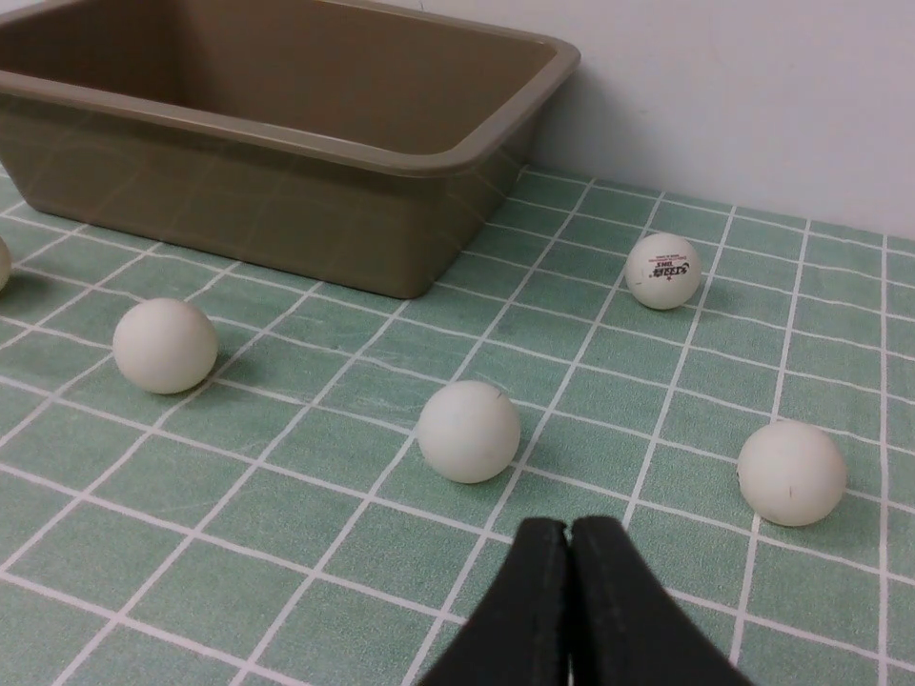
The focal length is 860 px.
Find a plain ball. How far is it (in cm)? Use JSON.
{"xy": [792, 474], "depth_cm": 32.4}
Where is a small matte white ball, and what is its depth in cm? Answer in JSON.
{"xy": [165, 336], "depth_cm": 35.5}
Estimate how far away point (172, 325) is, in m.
0.357
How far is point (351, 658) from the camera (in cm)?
27.8
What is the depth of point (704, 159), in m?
0.579
